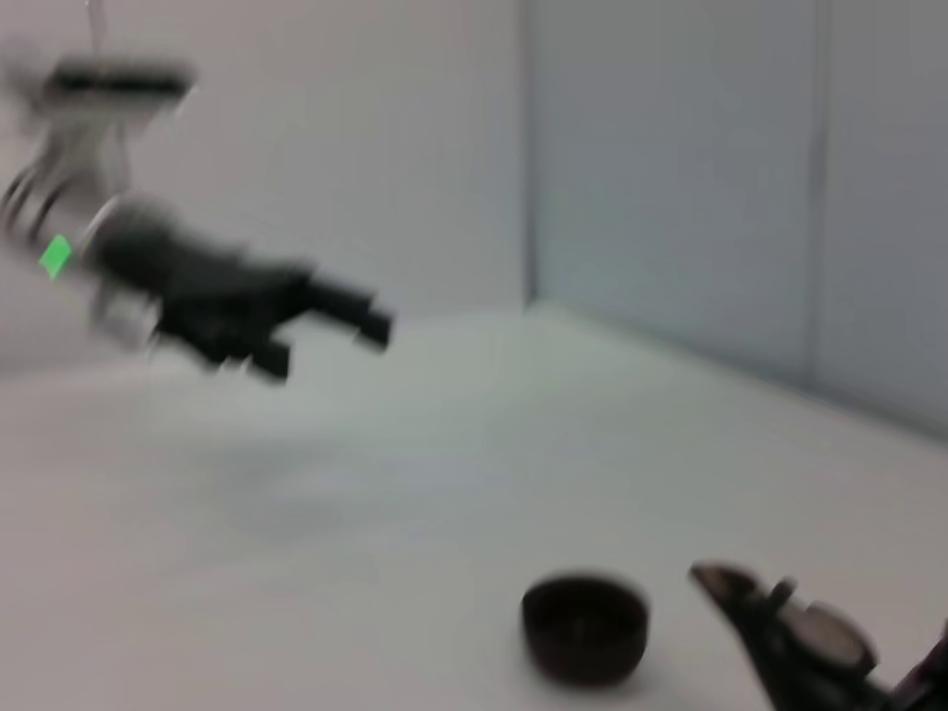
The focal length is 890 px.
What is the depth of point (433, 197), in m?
0.921
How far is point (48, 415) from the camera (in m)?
0.660
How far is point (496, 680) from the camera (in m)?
0.355
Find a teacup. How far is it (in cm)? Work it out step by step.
Position in the image: (585, 630)
Endpoints: (523, 631), (648, 631)
Apparent span = 648 - 523 = 125 px
True span ~ 4.8 cm
Depth = focal length * true span / apparent span = 890 * 4.8 / 125 = 34.2 cm
